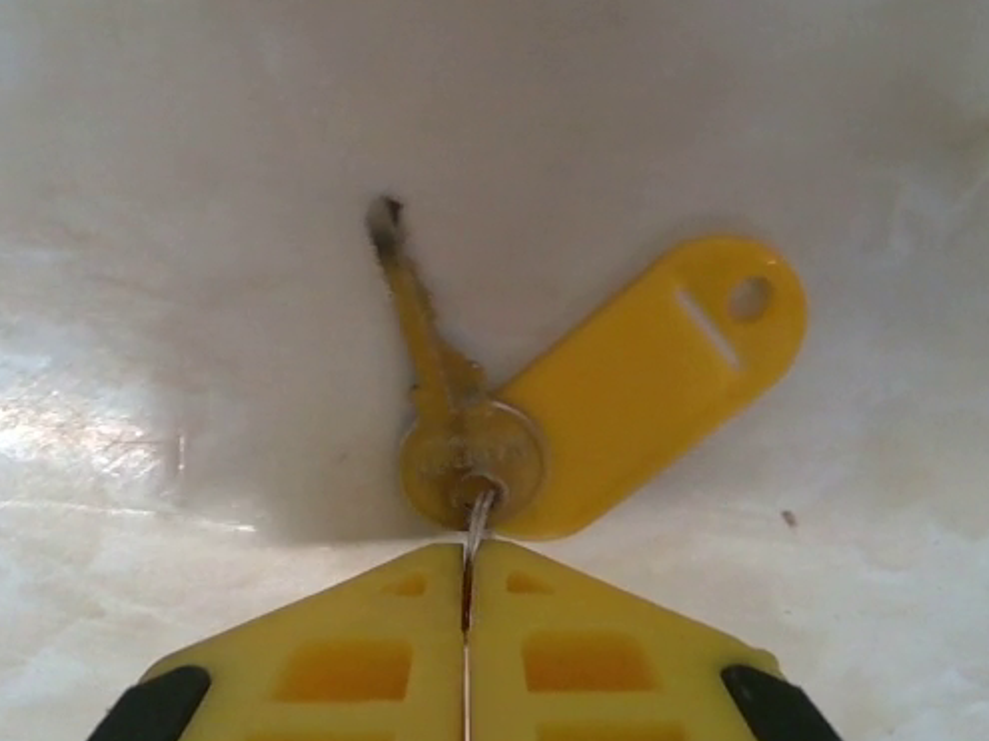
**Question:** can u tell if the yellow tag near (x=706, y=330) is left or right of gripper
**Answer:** right

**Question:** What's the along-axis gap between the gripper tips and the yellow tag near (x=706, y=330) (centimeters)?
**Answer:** 1.5

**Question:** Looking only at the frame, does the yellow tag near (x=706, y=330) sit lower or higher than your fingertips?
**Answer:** higher

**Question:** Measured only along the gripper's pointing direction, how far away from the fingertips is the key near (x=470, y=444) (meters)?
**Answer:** 0.009

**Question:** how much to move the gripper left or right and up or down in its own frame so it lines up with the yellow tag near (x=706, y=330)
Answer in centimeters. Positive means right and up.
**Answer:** [2.9, 2.6]

